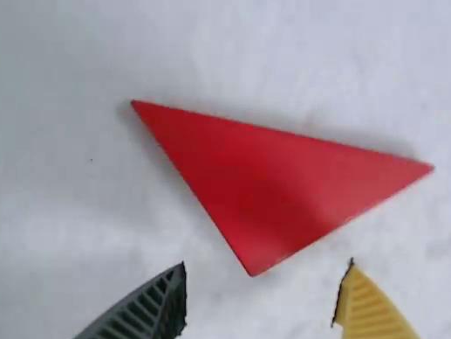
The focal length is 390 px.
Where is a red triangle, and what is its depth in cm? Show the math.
Position in the image: (276, 190)
Edge pixels: (252, 275), (282, 132)
Apparent size = √((282 - 252)² + (275 - 132)²) = 146 px
Real size ≈ 4.7 cm
Depth = focal length × real size / apparent size = 390 × 4.7 / 146 = 12.6 cm
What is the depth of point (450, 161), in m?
0.13
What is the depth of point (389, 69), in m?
0.12
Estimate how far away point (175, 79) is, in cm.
12.2
